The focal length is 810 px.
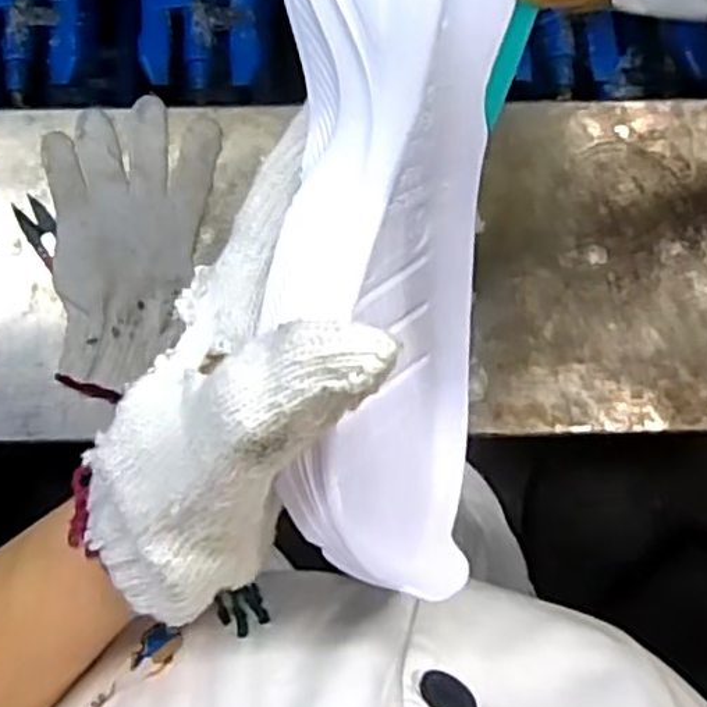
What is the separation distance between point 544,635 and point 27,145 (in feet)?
1.438

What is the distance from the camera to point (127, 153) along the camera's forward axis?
54.5 centimetres

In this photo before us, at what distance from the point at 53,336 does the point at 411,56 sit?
0.427 metres

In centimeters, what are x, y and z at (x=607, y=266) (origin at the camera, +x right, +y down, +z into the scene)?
(17.5, -6.7, 61.3)

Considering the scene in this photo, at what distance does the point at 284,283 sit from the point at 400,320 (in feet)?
0.190

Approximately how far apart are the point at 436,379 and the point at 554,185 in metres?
0.380

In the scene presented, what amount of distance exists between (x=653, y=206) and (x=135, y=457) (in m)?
0.507

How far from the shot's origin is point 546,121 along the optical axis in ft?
2.016

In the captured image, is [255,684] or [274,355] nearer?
[274,355]

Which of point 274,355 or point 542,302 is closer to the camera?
point 274,355

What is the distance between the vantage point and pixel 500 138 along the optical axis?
24.41 inches

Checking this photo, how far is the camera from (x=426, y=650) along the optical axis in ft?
0.949

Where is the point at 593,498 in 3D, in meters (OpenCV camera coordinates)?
(0.370, 0.216, 1.451)

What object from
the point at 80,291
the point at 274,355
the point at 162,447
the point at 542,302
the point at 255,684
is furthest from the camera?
the point at 542,302

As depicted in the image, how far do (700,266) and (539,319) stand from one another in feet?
0.398

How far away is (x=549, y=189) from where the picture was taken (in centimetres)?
60.9

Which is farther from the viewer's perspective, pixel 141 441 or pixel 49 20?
pixel 49 20

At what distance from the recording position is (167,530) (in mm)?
220

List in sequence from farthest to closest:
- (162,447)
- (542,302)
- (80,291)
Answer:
(542,302) → (80,291) → (162,447)

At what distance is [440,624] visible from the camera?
30.0 centimetres

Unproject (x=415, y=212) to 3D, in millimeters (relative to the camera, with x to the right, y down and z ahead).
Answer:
(18, -43, 245)

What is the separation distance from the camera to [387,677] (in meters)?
0.274

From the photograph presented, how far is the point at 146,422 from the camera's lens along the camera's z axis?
8.49 inches
